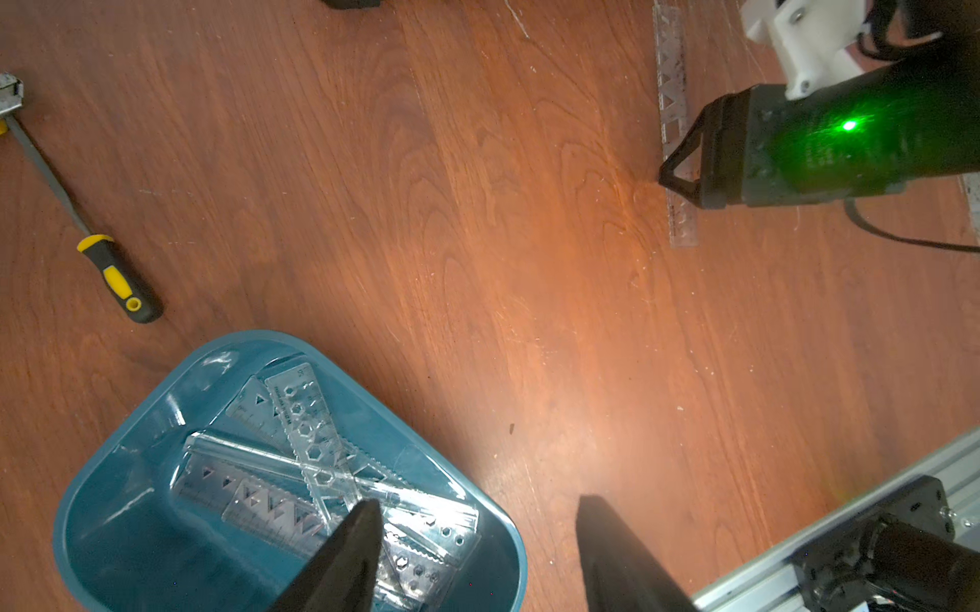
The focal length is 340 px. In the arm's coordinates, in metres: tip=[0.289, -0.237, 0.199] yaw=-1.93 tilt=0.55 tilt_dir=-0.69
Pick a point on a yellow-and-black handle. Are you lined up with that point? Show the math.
Yellow-and-black handle: pixel (138, 300)
Spot straight below the gripper: (438, 393)
Error right in the image ≈ -0.196 m
Error up in the image ≈ 0.066 m
Image right, in the arm's axes = (cos(yaw), sin(yaw)) = (cos(-1.93), sin(-1.93)) = (-0.352, -0.936)
Image up, in the arm's axes = (-sin(yaw), cos(yaw)) = (0.936, -0.352)
Move = error right · image right + error up · image up = -0.196 · (-0.352, -0.936) + 0.066 · (0.936, -0.352) = (0.131, 0.160) m
Target = tip + move = (0.289, -0.237) + (0.131, 0.160) = (0.420, -0.077) m
Distance to move = √(0.131² + 0.160²) = 0.207 m
Lined up (within 0.02 m)? 0.207 ≥ 0.02, so no
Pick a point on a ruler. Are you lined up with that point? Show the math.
Ruler: pixel (671, 77)
Spot straight below the gripper: (438, 393)
Error right in the image ≈ 0.217 m
Error up in the image ≈ 0.268 m
Image right, in the arm's axes = (cos(yaw), sin(yaw)) = (cos(-1.93), sin(-1.93)) = (-0.352, -0.936)
Image up, in the arm's axes = (-sin(yaw), cos(yaw)) = (0.936, -0.352)
Move = error right · image right + error up · image up = 0.217 · (-0.352, -0.936) + 0.268 · (0.936, -0.352) = (0.174, -0.297) m
Target = tip + move = (0.289, -0.237) + (0.174, -0.297) = (0.463, -0.534) m
Distance to move = √(0.174² + (-0.297)²) = 0.344 m
Lined up (within 0.02 m)? 0.344 ≥ 0.02, so no
